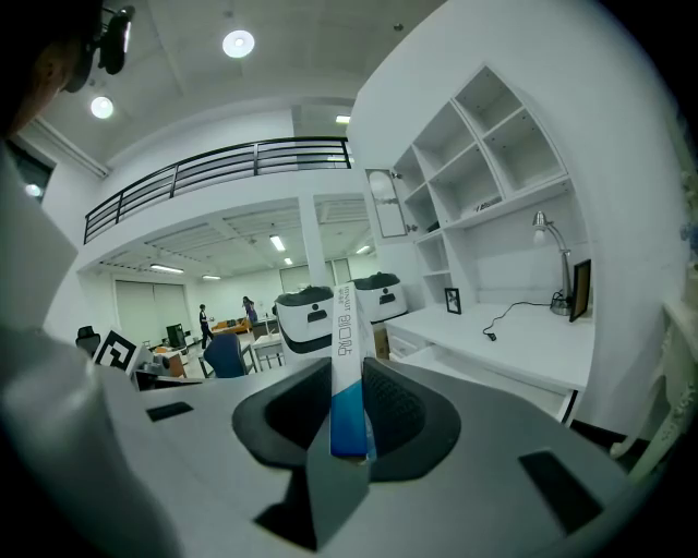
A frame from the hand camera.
what is distance of the slim white-and-blue packet @ (344, 361) to the camera
Use feet. Answer: Depth: 0.3 ft.
Which is the more distant of the surface at (346, 207) and the surface at (291, 295)? Answer: That's the surface at (346, 207).
Camera-to-surface at (238, 223) range in feet? Answer: Looks like 9.2 ft.
need distance the slim white-and-blue packet @ (344, 361) to the surface at (354, 156)
Use feet. Answer: Close to 9.6 ft.
ok so the surface at (208, 176) and the surface at (385, 229), which one is further away from the camera in this shot Answer: I think the surface at (208, 176).
